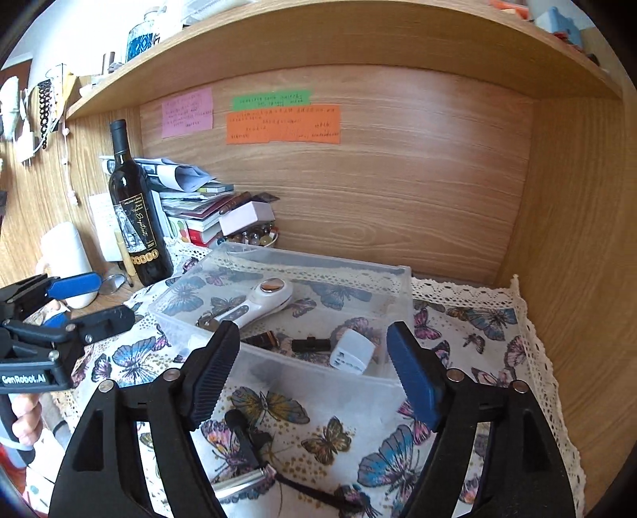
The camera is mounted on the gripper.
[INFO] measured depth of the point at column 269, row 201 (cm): 42.7
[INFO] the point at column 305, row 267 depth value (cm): 35.0
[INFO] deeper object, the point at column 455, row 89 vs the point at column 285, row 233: point at column 285, row 233
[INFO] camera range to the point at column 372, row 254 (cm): 42.5
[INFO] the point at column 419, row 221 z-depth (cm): 37.1
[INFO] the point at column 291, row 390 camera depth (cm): 20.1
